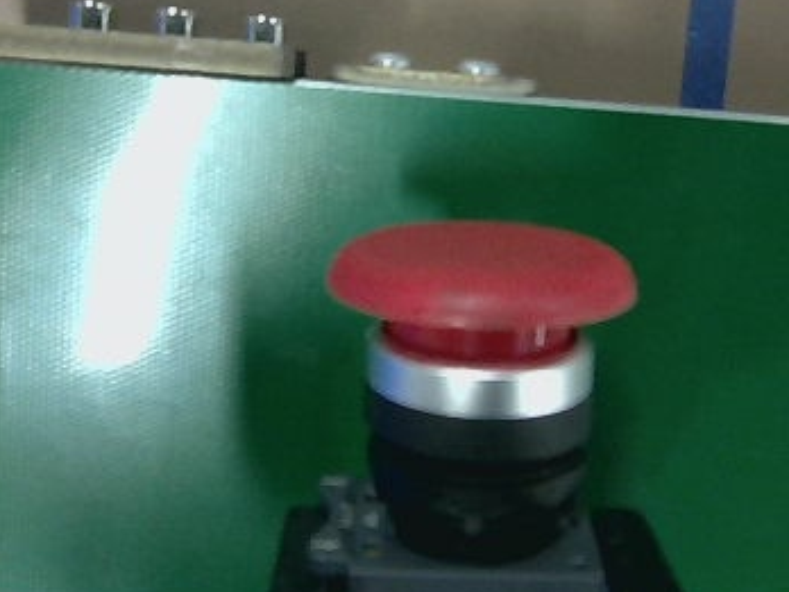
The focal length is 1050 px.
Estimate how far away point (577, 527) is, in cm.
14.2
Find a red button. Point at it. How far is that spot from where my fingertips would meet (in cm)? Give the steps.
Where the fingertips would meet: pixel (479, 569), depth: about 16.0 cm
Red button: pixel (479, 291), depth: about 13.5 cm
Ahead = object depth - fingertip depth = 13.5 - 16.0 = -2.5 cm
Right of the fingertips: about -0.2 cm
Down from the fingertips: about -4.5 cm
Total distance = sqrt(ahead^2 + right^2 + down^2) = sqrt((-2.5)^2 + (-0.2)^2 + (-4.5)^2) = 5.2 cm
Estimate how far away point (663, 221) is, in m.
0.173
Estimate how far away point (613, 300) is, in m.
0.143
